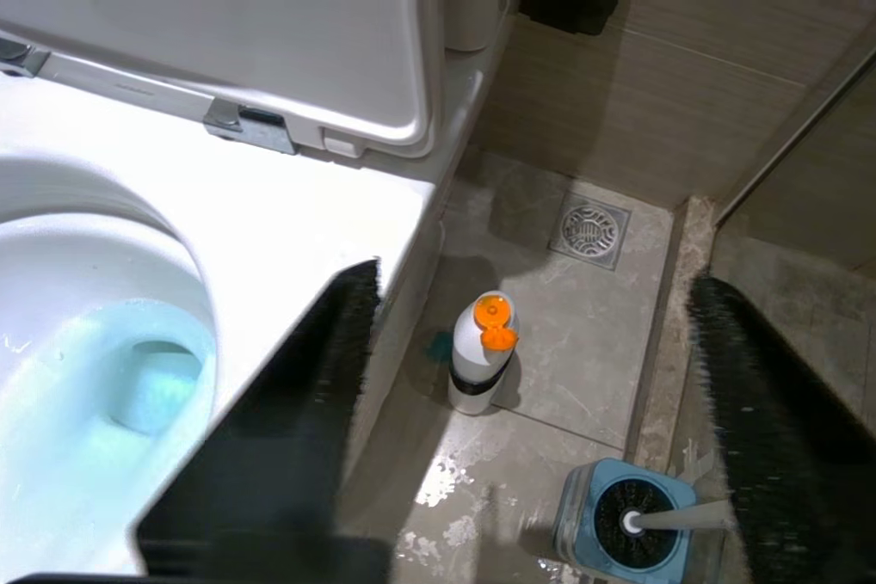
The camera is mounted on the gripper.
### Does the raised stone threshold need moving right or left to be centred horizontally in the frame?
left

### Toward which side of the frame must the open orange cap at pixel (x=493, y=311) be moved to get to the raised stone threshold? Say left or right.
right

### Should the floor drain be moved right or left so that it lands in the horizontal middle of the photo?
left

### With an aperture of 20 cm, is the gripper wide enough for the floor drain?
yep

### If a person carried the floor drain to the open orange cap at pixel (x=493, y=311), would they be moving it farther from the camera or closer to the camera?
closer

